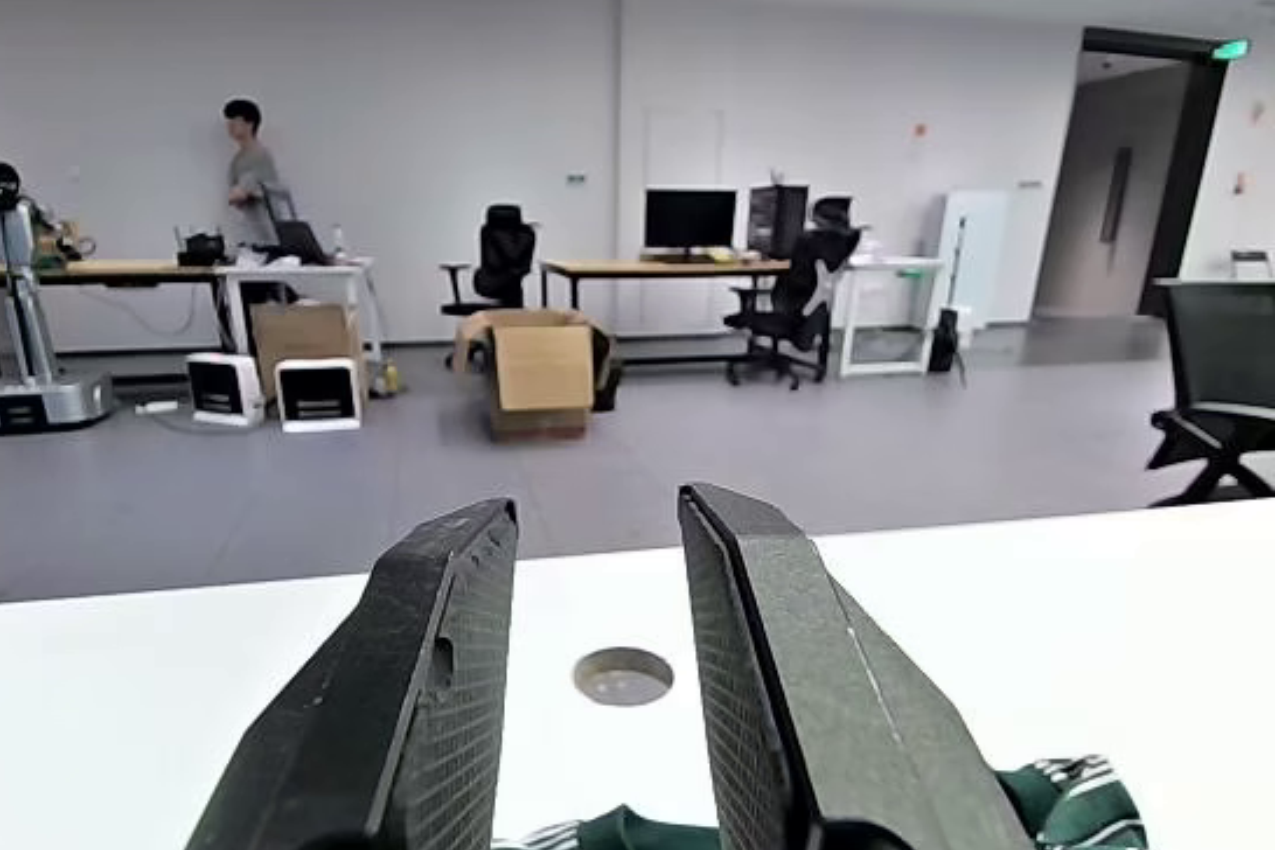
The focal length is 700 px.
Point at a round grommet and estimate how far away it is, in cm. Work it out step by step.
Location: (622, 676)
Opposite edges: (570, 677), (673, 677)
Apparent size = 673 − 570 = 103 px
Actual size ≈ 5.7 cm
Depth = focal length × actual size / apparent size = 700 × 5.7 / 103 = 38.7 cm
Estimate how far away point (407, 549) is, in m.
0.077
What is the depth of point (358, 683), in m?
0.061
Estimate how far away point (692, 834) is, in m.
0.274
